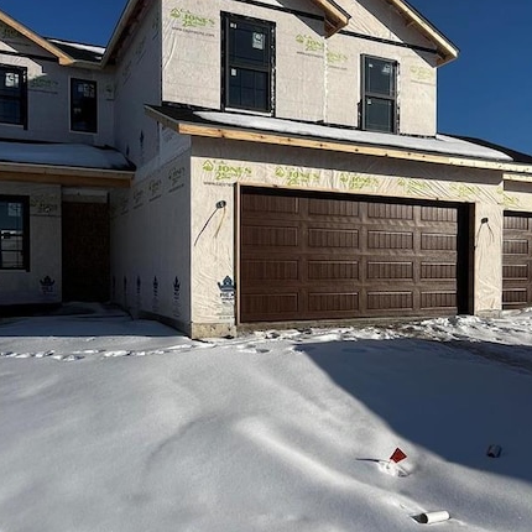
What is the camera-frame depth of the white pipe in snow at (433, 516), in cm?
303.5
